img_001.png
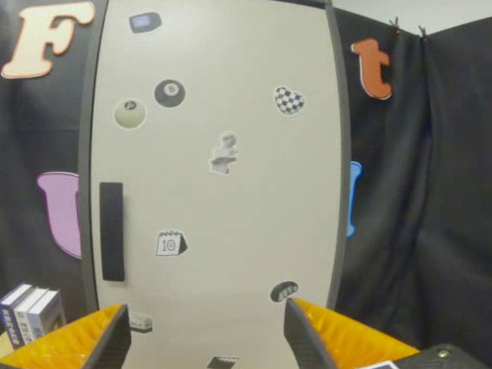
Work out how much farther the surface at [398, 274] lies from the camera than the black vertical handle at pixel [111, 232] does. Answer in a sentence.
The difference in camera distance, the surface at [398, 274] minus the black vertical handle at pixel [111, 232], is 70.9 cm.

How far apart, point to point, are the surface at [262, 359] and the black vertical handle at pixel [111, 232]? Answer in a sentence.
The straight-line distance between the surface at [262, 359] and the black vertical handle at pixel [111, 232] is 31.1 cm.

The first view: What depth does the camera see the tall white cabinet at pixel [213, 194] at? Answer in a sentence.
The camera sees the tall white cabinet at pixel [213, 194] at a depth of 36.1 cm.

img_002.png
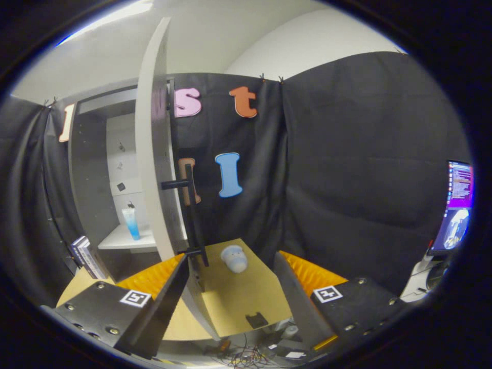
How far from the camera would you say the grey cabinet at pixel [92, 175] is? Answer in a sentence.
Looking through the camera, the grey cabinet at pixel [92, 175] is about 43.7 cm away.

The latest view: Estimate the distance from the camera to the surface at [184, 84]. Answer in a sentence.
The camera sees the surface at [184, 84] at a depth of 76.9 cm.

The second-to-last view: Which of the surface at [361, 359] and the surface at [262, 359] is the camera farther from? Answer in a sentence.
Of the surface at [361, 359] and the surface at [262, 359], the camera is farther from the surface at [262, 359].

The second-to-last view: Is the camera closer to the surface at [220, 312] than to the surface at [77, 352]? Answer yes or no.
no

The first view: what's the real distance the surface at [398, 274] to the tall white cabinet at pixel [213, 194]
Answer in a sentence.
distance from the surface at [398, 274] to the tall white cabinet at pixel [213, 194] is roughly 99.5 cm

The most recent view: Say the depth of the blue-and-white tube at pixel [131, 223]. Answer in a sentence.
From the lens, the blue-and-white tube at pixel [131, 223] is about 46.5 cm away.

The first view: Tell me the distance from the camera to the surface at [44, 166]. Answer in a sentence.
The depth of the surface at [44, 166] is 70.7 cm.

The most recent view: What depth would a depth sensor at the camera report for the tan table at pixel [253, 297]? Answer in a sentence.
From where the picture was taken, the tan table at pixel [253, 297] is about 48.7 cm away.

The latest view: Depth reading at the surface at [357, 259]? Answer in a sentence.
The distance from the camera to the surface at [357, 259] is 63.8 cm.

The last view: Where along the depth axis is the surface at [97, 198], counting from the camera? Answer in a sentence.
The camera sees the surface at [97, 198] at a depth of 45.6 cm.

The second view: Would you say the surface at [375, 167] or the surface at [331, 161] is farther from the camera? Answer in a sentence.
Between the surface at [331, 161] and the surface at [375, 167], the one that lies farther from the camera is the surface at [331, 161].

